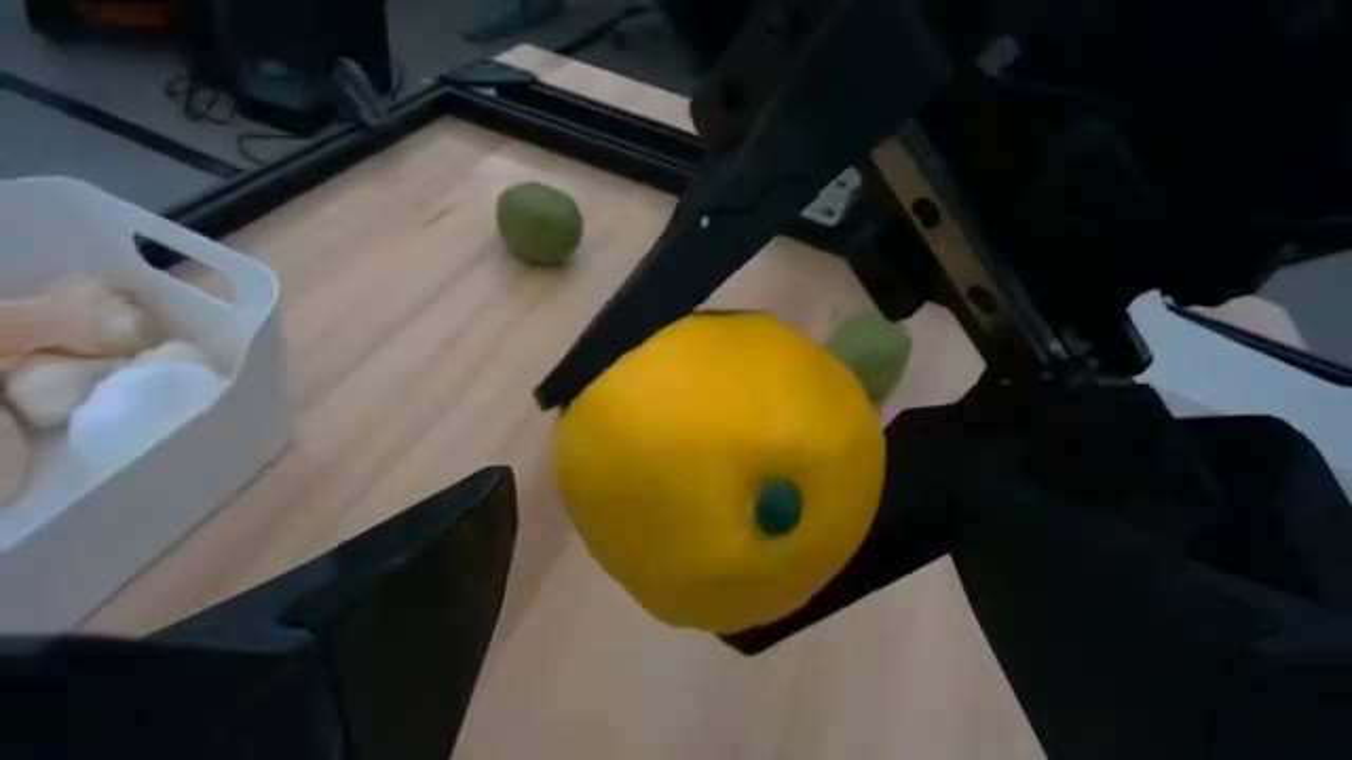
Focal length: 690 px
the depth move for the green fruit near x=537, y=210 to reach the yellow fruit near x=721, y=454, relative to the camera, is closer
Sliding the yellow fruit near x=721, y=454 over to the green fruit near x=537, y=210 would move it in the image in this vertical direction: up.
